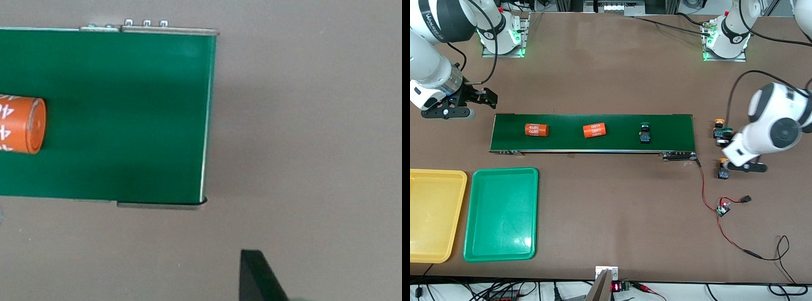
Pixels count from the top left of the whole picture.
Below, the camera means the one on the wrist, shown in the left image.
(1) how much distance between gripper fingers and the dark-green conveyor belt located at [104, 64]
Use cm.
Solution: 20.7 centimetres in a straight line.
